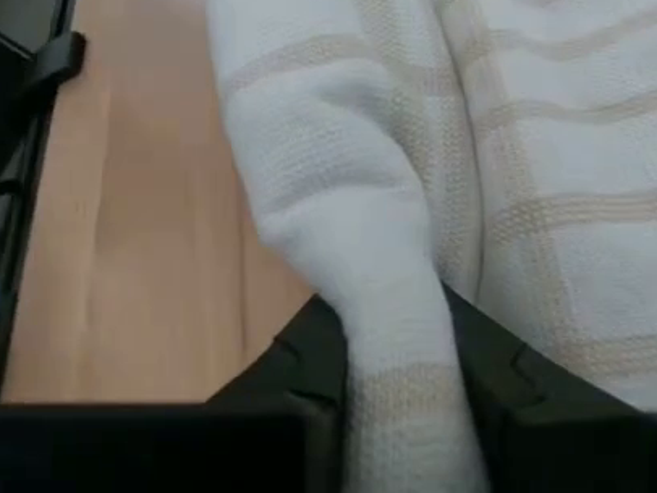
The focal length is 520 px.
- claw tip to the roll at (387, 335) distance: 0.033 m.
